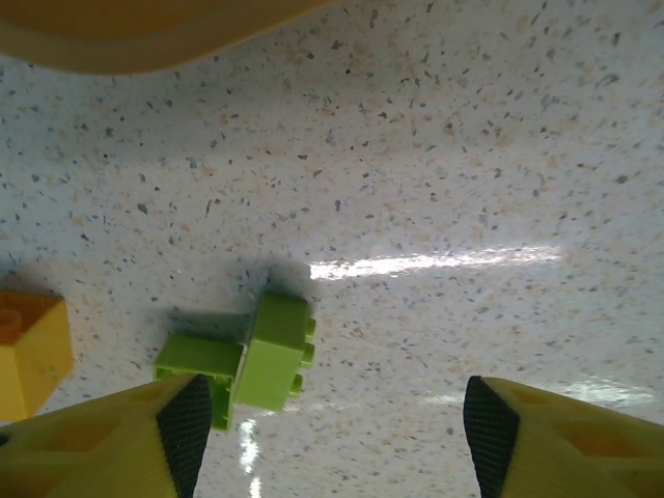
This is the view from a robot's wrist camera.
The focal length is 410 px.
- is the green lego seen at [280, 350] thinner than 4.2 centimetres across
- Yes.
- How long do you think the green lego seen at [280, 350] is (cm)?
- Around 4.3 centimetres.
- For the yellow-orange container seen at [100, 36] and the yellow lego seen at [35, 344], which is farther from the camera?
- The yellow lego.
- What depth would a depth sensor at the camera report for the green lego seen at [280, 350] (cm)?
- Around 14.0 centimetres.
